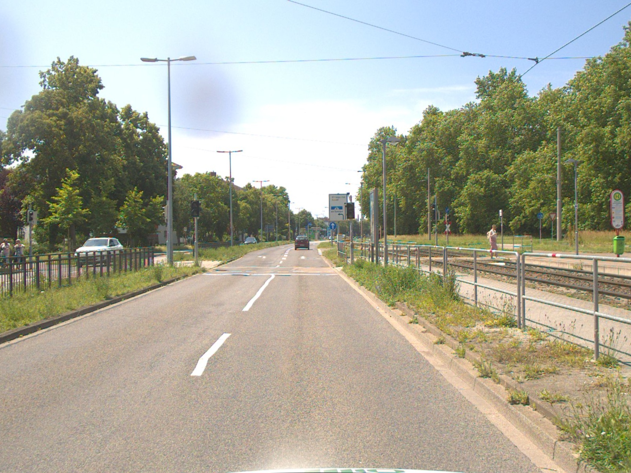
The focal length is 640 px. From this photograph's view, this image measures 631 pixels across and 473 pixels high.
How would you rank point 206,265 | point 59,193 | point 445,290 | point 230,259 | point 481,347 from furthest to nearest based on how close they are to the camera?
point 59,193 → point 230,259 → point 206,265 → point 445,290 → point 481,347

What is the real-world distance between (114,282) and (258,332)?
364 inches

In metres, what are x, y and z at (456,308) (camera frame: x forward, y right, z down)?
(10.59, 2.35, 1.13)

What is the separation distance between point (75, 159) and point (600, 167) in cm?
5213

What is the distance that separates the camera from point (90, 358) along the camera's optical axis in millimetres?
7820

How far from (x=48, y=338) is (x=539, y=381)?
7.01 meters

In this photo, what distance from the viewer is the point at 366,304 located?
1383 centimetres

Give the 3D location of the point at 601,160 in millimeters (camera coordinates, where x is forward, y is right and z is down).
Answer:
(64532, 29059, -7392)

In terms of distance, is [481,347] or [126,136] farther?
[126,136]

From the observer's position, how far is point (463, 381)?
21.8 feet

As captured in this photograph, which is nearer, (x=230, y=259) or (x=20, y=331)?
(x=20, y=331)

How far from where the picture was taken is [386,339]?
9.29 meters

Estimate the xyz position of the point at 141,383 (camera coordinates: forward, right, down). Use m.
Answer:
(6.52, -1.78, 1.43)

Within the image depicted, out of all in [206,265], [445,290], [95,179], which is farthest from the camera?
[95,179]

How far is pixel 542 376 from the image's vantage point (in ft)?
19.0

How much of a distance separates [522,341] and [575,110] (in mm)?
74828

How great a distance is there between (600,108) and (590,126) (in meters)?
1.92

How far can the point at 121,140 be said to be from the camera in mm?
70136

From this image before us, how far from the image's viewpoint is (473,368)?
264 inches

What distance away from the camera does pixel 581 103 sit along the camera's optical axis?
68334 mm

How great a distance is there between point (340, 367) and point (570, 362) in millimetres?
2502

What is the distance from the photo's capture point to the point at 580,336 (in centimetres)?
770

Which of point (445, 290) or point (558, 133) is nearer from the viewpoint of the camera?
point (445, 290)
